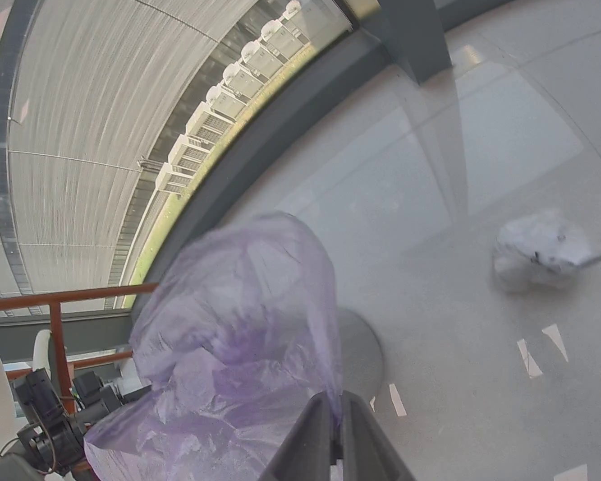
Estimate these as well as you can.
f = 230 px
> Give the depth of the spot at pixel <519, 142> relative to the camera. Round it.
Seen from the camera, the spot at pixel <519, 142> lies at a depth of 8 inches.
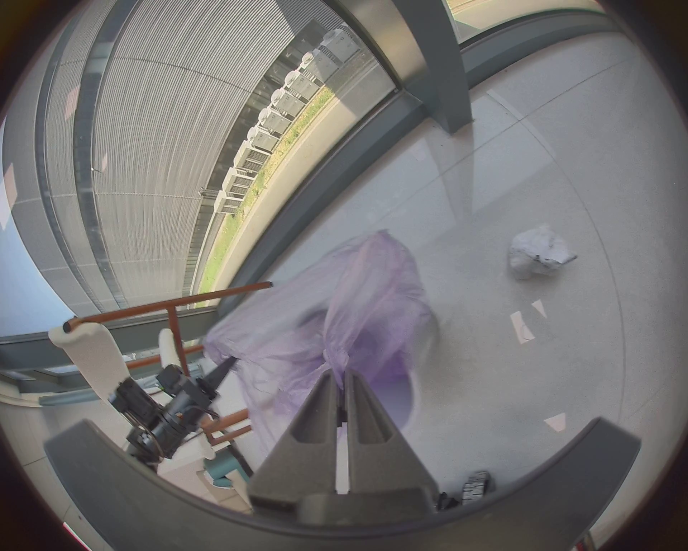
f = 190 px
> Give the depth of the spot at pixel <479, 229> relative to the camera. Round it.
Seen from the camera, the spot at pixel <479, 229> lies at a depth of 12 inches.
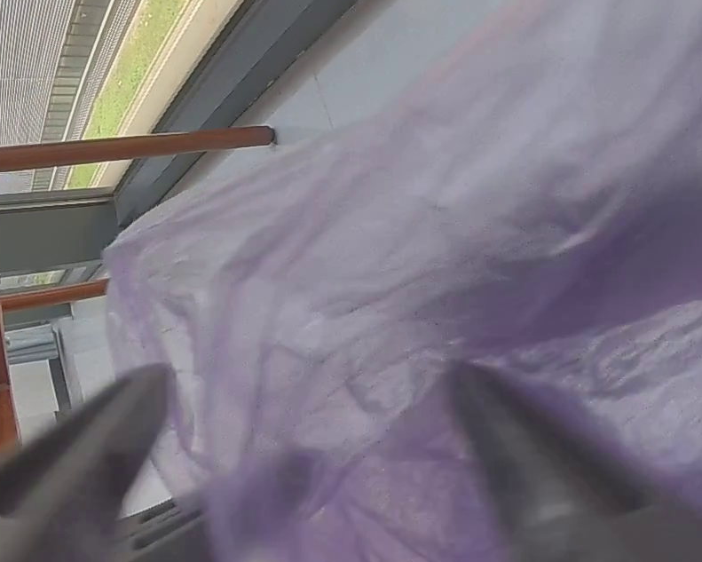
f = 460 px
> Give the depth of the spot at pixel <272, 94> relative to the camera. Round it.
Seen from the camera, the spot at pixel <272, 94> lies at a depth of 23 inches.
